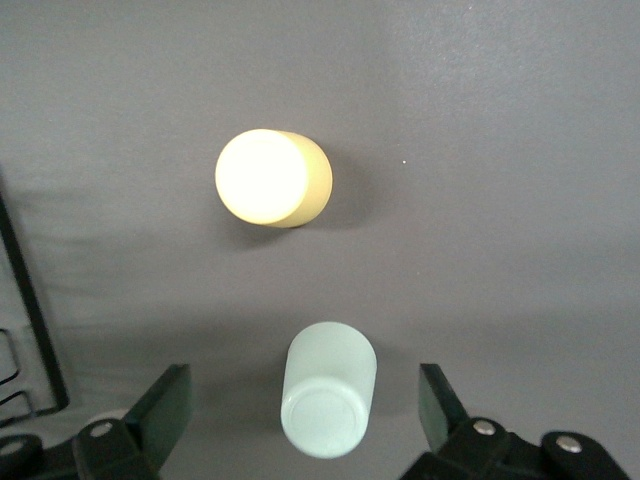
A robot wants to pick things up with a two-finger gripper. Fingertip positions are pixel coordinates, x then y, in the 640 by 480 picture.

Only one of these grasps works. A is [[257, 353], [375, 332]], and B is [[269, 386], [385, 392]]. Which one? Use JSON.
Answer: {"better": "B", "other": "slips"}

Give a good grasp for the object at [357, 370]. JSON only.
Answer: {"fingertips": [[271, 385], [383, 394]]}

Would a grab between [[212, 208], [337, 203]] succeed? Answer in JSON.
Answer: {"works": true}

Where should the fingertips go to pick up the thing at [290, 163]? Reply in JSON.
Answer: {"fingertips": [[269, 238], [286, 121]]}

